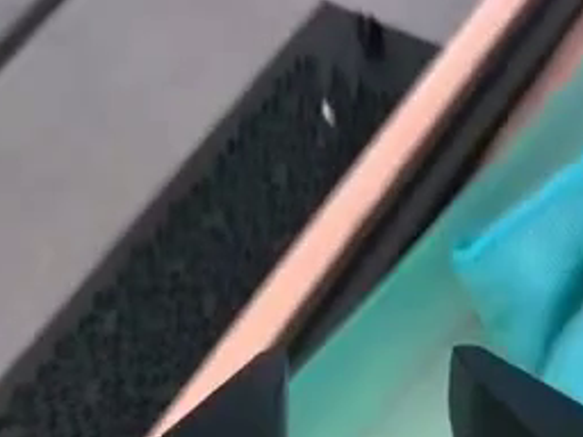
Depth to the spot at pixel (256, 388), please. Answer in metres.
0.089m
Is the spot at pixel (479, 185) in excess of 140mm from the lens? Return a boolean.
true
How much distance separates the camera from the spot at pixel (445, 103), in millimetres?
294mm
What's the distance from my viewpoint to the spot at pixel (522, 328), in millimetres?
245mm
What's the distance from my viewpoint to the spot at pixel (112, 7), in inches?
59.1in
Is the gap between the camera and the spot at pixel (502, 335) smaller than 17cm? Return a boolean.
false
